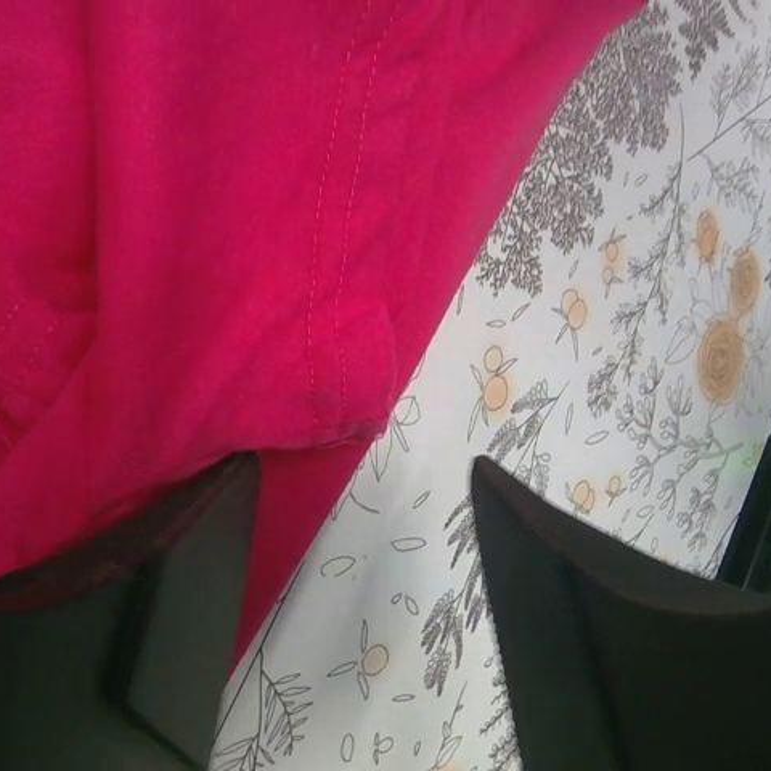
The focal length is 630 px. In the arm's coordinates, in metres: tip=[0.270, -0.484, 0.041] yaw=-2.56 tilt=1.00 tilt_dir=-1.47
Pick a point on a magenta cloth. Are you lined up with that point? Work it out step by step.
Magenta cloth: at (175, 232)
Going straight down, the gripper lands at: (340, 463)
Error right in the image ≈ -0.045 m
Error up in the image ≈ 0.049 m
Image right, in the arm's axes = (cos(yaw), sin(yaw)) = (cos(-2.56), sin(-2.56)) = (-0.836, -0.549)
Image up, in the arm's axes = (-sin(yaw), cos(yaw)) = (0.549, -0.836)
Move = error right * image right + error up * image up = -0.045 * (-0.836, -0.549) + 0.049 * (0.549, -0.836) = (0.065, -0.016) m
Goal = tip + move = (0.270, -0.484) + (0.065, -0.016) = (0.335, -0.500) m
Distance to move = sqrt(0.065^2 + (-0.016)^2) = 0.067 m
Lined up (within 0.02 m)? 0.067 >= 0.02, so no
